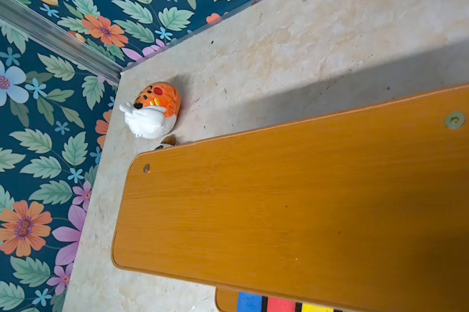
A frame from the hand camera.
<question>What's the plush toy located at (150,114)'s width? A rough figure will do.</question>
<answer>10 centimetres</answer>
